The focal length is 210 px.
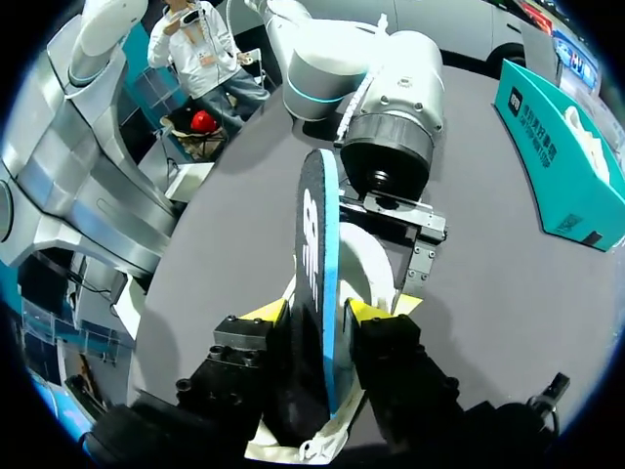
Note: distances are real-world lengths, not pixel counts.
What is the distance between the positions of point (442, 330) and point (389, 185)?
16.0 cm

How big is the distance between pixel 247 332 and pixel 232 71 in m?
1.44

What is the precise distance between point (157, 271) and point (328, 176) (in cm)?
38.4

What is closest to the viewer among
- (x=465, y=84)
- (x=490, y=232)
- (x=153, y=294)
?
(x=490, y=232)

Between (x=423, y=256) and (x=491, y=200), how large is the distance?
174 millimetres

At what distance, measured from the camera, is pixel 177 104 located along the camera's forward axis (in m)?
1.40

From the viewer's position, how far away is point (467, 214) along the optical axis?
8.43 inches

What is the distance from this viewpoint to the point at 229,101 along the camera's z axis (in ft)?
3.78

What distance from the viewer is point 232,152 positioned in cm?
39.9

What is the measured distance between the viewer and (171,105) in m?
1.35

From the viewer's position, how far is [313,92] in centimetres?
24.2

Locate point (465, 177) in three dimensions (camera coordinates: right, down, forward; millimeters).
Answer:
(221, -71, 239)

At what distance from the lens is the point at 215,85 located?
0.98 meters

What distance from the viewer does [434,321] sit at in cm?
17.1

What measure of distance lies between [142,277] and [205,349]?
619mm

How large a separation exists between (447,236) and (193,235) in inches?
14.91

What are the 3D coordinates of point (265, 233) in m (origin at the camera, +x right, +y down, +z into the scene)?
(-0.068, 0.010, 0.276)

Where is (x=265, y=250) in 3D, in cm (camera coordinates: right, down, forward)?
(-6.5, 3.2, 26.3)

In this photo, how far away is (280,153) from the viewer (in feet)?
1.16

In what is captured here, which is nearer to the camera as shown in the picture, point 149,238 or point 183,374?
point 183,374

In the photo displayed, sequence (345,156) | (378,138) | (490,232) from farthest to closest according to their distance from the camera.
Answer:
(490,232) > (345,156) > (378,138)

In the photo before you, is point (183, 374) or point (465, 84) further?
point (465, 84)

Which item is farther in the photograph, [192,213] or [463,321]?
[192,213]
